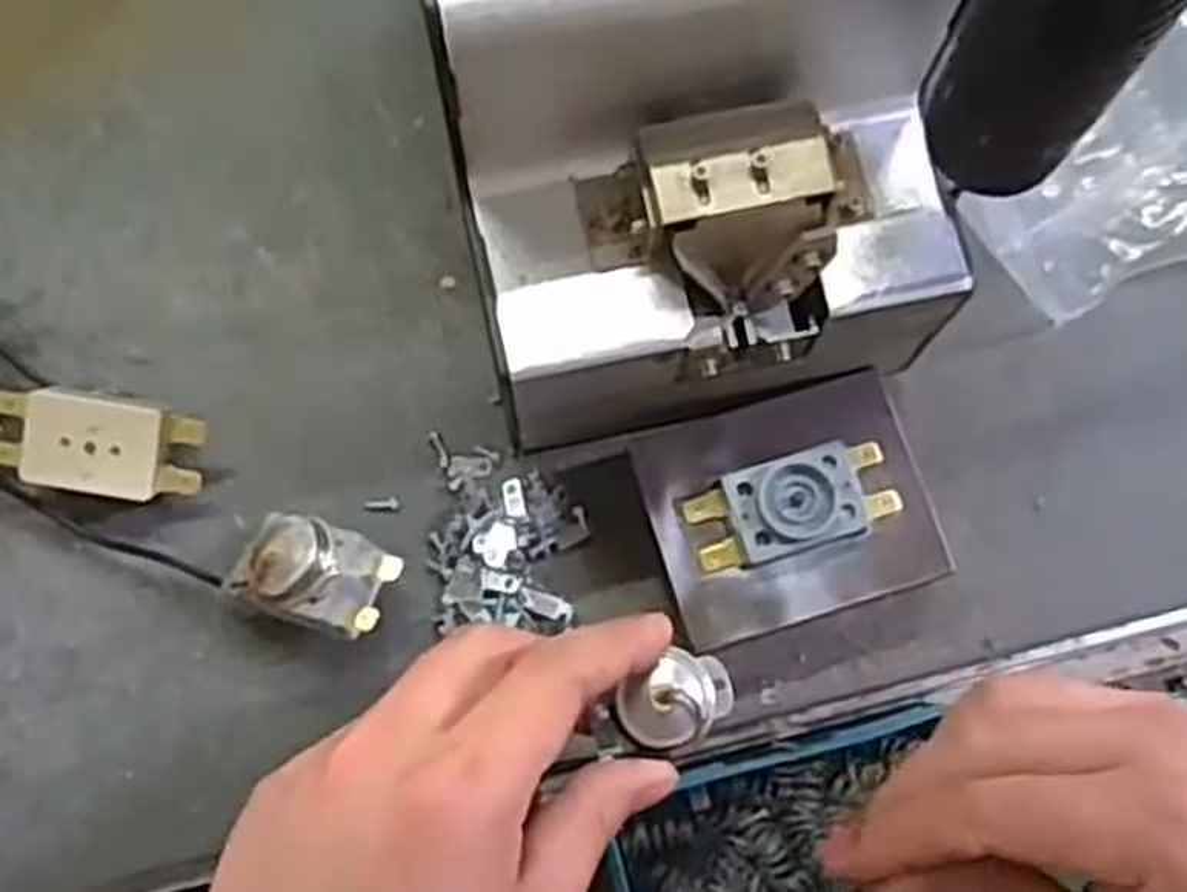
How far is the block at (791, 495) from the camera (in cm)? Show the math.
Endpoints: (657, 547), (917, 466)
Real size ≈ 8.1 cm
Size in the image = √((917 − 657)² + (547 − 466)²) = 272 px
Focal length ≈ 1220 px
Depth = focal length × real size / size in the image = 1220 × 8.1 / 272 = 36.3 cm
